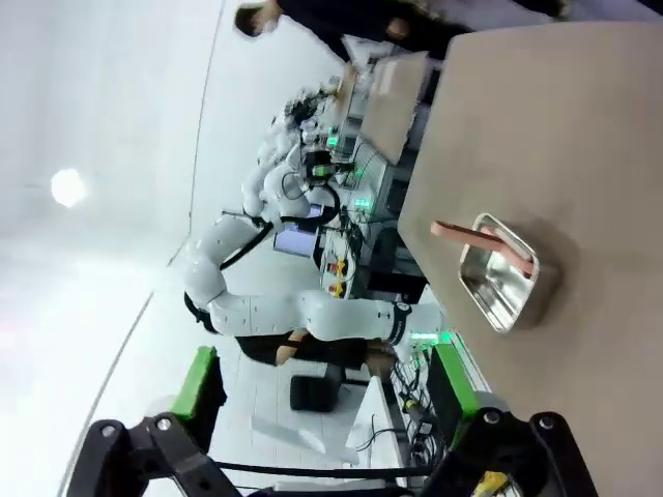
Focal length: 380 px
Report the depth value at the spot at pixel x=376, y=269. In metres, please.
2.40 meters
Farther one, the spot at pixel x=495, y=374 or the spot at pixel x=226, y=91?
the spot at pixel x=226, y=91
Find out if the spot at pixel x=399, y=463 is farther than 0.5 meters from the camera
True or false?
true
